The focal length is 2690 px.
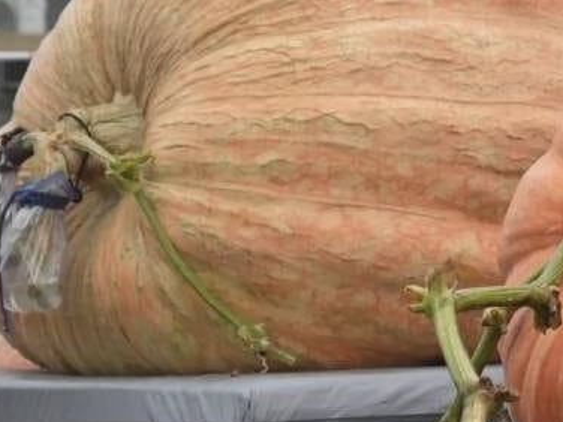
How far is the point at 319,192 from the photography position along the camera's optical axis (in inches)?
235

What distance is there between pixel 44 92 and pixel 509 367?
2607 millimetres

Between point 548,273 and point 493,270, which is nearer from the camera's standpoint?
point 548,273

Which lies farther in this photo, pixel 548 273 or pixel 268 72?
pixel 268 72

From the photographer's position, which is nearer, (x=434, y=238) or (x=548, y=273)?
(x=548, y=273)

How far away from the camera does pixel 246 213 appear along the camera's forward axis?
5.96 meters

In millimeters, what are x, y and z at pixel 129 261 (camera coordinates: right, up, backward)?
(-341, -113, -6139)

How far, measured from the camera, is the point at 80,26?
22.2ft

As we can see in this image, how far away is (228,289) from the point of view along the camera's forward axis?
236 inches

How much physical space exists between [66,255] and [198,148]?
1.73 ft

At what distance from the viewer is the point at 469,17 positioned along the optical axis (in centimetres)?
612

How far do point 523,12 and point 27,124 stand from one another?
4.45 ft

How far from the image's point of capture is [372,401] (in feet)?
18.2

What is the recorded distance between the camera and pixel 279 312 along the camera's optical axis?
5.97 meters

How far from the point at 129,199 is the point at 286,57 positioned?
19.4 inches

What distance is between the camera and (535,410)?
170 inches

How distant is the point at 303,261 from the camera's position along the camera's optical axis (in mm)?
5913

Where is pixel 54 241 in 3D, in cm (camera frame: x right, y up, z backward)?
(-53, -7, -640)

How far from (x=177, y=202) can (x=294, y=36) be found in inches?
18.8

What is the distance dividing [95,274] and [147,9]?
678 millimetres

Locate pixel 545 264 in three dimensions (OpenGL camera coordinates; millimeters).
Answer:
(413, -83, -4202)
